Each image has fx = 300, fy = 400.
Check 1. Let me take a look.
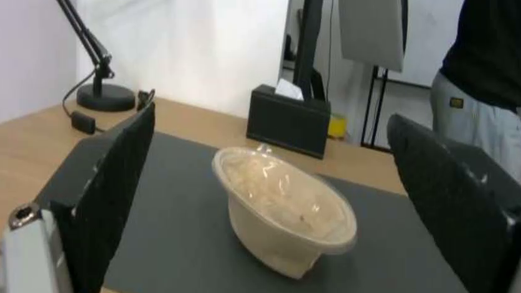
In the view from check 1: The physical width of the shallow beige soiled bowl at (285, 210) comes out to 5.1 inches.
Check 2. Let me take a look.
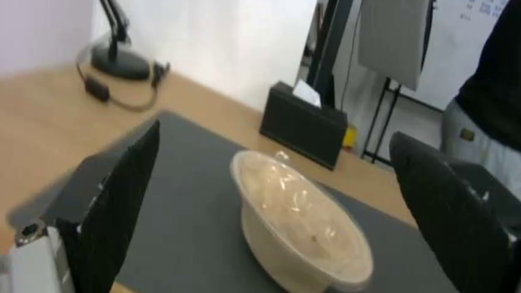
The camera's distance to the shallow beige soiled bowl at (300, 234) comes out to 16.7 inches.
